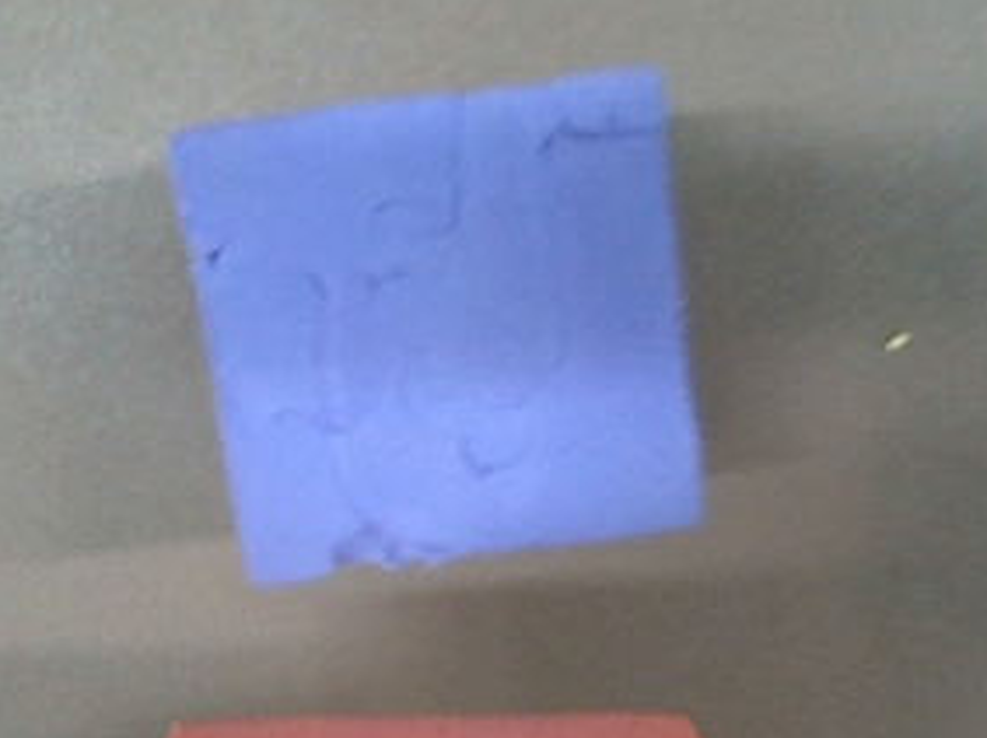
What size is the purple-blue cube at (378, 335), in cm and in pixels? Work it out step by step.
Actual size ≈ 6.0 cm
Edge pixels: (211, 358), (679, 295)
Size in pixels = √((679 − 211)² + (358 − 295)²) = 472 px
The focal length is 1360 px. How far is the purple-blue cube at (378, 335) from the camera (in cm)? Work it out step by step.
Depth = focal length × actual size ÷ size in pixels = 1360 × 6.0 ÷ 472 = 17.3 cm
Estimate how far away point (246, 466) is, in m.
0.17
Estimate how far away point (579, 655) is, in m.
0.25
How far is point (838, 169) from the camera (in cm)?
22.9
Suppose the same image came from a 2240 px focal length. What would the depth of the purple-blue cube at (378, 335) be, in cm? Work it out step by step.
Depth = focal length × actual size ÷ size in pixels = 2240 × 6.0 ÷ 472 = 28.5 cm
